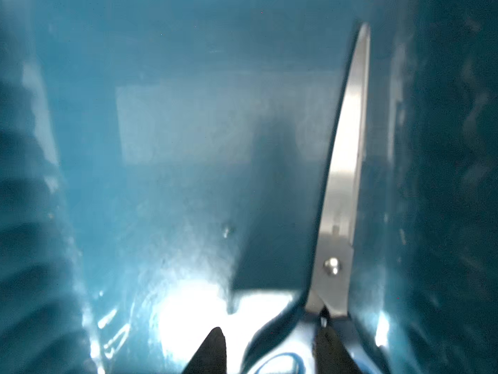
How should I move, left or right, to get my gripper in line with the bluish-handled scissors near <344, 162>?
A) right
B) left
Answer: A
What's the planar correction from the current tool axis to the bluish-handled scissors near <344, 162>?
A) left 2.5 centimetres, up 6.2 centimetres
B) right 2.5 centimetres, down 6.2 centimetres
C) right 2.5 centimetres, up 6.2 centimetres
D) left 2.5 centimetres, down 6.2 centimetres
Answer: C
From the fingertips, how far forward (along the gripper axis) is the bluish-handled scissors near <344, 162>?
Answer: 2.2 centimetres.
